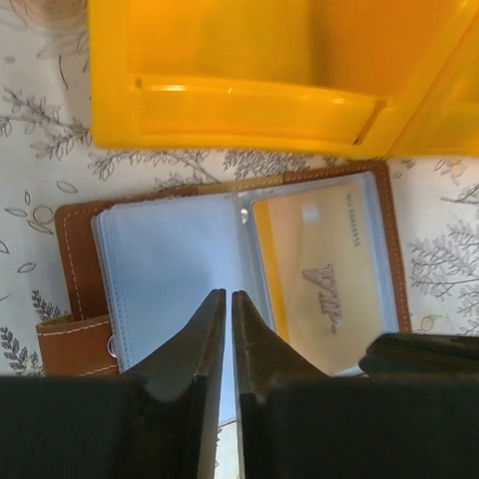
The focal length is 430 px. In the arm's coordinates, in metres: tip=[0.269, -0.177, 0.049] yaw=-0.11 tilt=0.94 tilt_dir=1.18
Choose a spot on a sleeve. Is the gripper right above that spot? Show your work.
Sleeve: pixel (160, 264)
Going straight down, the gripper lands at: (197, 287)
Error right in the image ~ -0.020 m
Error up in the image ~ 0.011 m
Image right, in the arm's axes = (cos(yaw), sin(yaw)) = (cos(-0.11), sin(-0.11)) = (0.994, -0.110)
Image up, in the arm's axes = (-sin(yaw), cos(yaw)) = (0.110, 0.994)
Move = error right * image right + error up * image up = -0.020 * (0.994, -0.110) + 0.011 * (0.110, 0.994) = (-0.019, 0.013) m
Target = tip + move = (0.269, -0.177) + (-0.019, 0.013) = (0.250, -0.164) m
Distance to move = sqrt((-0.019)**2 + 0.013**2) = 0.023 m
Lined up (within 0.02 m)? 0.023 >= 0.02, so no
